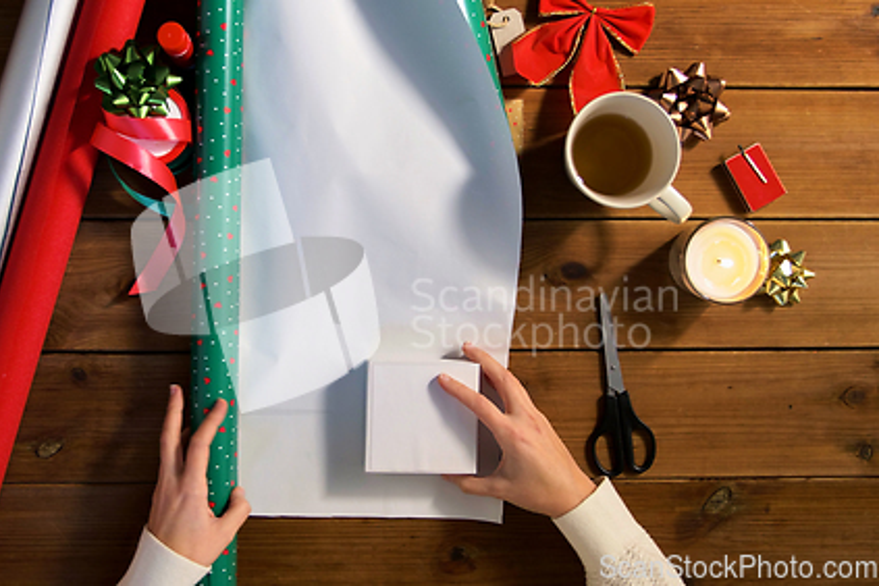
[request] Actual length of the scissors at (618, 410), please. Measure in inches. A rough figure will do. Answer in JSON.
[reply] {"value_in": 6}
[request] the gold ribbon bow at (693, 100) how wide
Measure in inches. A rough figure will do. Answer in JSON.
[reply] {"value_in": 3}
[request] Find the distance between the lit candle in glass at (720, 260) and the camera. Measure in inches. A rough figure will do. Answer in JSON.
[reply] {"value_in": 21}
[request] how wide would u say the white mug at (659, 154) is
Measure in inches. A rough figure will do. Answer in JSON.
[reply] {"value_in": 4}
[request] need width of the lit candle in glass at (720, 260)
Measure in inches. A rough figure will do. Answer in JSON.
[reply] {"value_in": 3}
